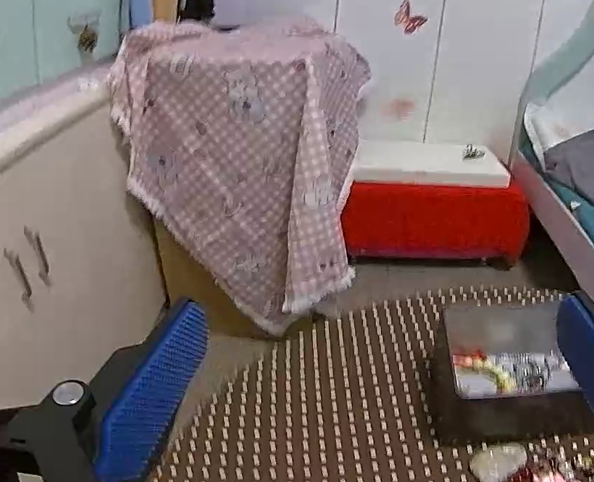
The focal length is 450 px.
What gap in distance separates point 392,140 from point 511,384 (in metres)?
1.491

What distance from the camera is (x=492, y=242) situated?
1520 millimetres

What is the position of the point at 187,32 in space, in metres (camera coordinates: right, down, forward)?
(-0.321, -0.554, 1.116)

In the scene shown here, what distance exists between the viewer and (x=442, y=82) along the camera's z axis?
156.6cm

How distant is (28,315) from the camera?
692 mm

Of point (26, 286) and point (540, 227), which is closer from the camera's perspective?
point (26, 286)

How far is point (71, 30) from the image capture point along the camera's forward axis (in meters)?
0.837

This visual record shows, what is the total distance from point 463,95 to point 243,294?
112.6 centimetres

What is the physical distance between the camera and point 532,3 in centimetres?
133.8

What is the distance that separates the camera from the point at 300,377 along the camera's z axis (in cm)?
36.3

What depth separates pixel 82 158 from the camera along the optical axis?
0.845 meters

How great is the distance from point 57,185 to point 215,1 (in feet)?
3.220

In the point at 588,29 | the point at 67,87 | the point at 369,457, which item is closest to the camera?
the point at 369,457

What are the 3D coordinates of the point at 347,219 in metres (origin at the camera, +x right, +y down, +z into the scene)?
(0.171, -0.073, 1.522)

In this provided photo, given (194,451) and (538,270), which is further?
(538,270)

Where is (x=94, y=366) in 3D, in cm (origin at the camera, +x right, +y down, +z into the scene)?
(-47.3, 29.8, 93.1)

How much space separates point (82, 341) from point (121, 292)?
0.204m

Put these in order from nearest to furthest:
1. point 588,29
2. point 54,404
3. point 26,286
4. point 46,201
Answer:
point 54,404, point 26,286, point 46,201, point 588,29

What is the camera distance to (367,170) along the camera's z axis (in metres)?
1.492

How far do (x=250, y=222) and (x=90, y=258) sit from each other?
1.297 ft

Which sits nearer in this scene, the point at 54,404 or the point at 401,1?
the point at 54,404

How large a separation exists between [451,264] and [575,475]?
4.718ft

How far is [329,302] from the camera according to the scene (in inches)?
49.90
